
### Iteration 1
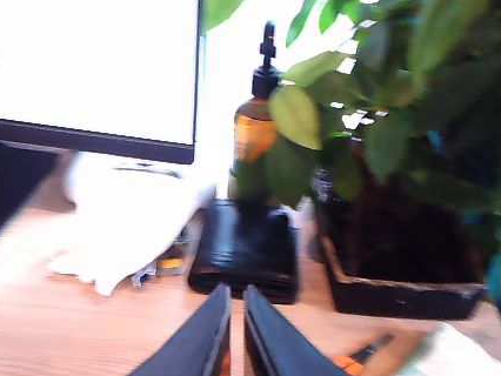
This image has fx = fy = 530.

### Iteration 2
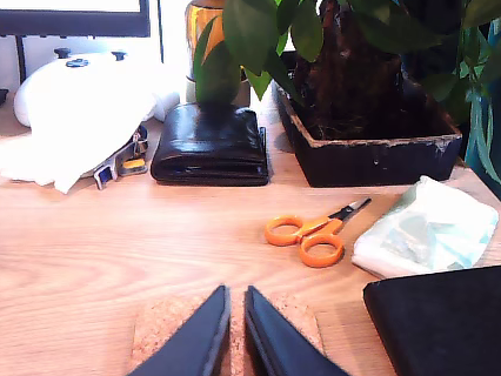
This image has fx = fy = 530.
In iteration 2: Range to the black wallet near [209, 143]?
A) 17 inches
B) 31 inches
A
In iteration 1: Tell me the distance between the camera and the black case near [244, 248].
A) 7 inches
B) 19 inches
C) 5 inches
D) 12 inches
B
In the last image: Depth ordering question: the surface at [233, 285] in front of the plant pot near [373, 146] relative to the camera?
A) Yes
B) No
A
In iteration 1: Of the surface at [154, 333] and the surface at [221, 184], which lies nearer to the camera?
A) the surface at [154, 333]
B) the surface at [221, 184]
A
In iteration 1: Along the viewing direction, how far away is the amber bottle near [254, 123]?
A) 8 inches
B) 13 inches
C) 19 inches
C
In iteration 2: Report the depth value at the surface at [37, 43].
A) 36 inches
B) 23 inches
B
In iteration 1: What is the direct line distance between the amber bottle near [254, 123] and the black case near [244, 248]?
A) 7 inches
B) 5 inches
B
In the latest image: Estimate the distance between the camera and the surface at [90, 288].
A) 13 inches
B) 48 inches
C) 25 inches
A
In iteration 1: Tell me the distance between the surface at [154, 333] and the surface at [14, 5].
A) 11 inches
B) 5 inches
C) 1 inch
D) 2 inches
A
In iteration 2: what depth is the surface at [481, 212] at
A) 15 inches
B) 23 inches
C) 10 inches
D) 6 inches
A
